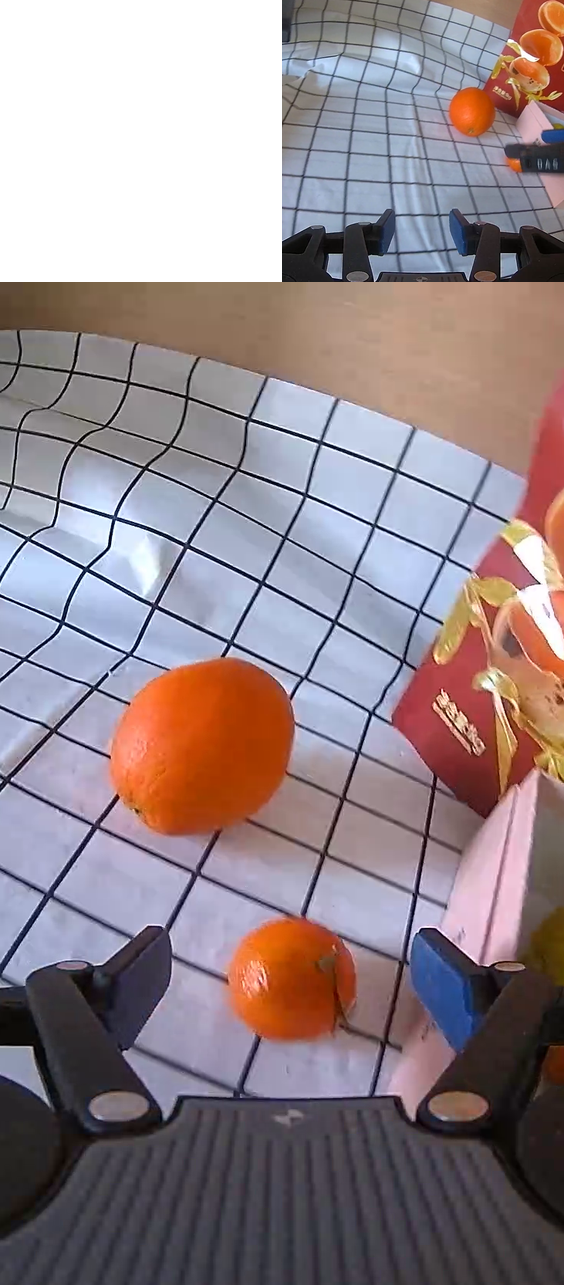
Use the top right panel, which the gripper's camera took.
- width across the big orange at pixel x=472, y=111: 3 inches
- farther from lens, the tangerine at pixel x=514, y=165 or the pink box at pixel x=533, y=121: the pink box
